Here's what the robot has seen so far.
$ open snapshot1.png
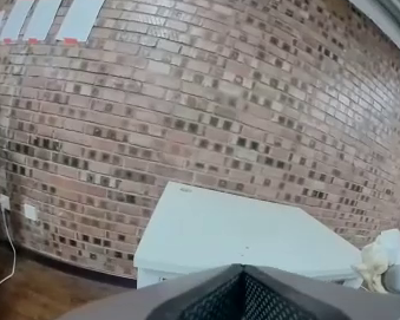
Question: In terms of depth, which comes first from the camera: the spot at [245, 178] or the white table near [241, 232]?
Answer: The white table near [241, 232]

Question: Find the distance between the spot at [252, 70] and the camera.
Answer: 0.866m

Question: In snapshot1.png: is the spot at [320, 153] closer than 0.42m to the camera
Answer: No

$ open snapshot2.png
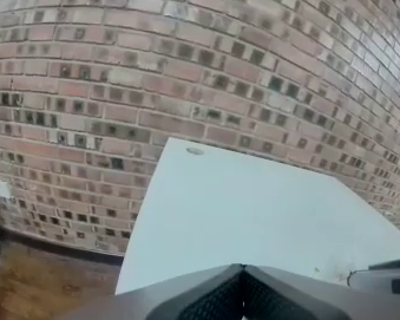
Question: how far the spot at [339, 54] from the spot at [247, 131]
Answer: 0.503m

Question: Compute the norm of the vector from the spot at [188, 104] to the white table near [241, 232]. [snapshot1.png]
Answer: 0.643m

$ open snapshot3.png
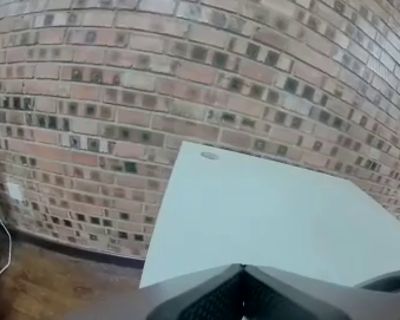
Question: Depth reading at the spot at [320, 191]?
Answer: 0.471m

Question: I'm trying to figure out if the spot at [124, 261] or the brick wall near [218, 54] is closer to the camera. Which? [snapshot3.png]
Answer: The brick wall near [218, 54]

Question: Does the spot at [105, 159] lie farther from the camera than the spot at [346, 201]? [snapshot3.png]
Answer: Yes

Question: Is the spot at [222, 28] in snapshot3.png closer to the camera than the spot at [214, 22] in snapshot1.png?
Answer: Yes

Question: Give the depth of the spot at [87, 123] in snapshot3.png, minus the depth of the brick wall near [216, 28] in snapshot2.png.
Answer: 0.098m

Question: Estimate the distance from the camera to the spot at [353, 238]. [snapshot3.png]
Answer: 0.276m

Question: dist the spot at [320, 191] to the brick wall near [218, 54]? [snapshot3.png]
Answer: 0.545m

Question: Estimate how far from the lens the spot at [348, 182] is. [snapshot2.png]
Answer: 0.759m

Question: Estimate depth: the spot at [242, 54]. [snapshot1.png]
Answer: 0.854m

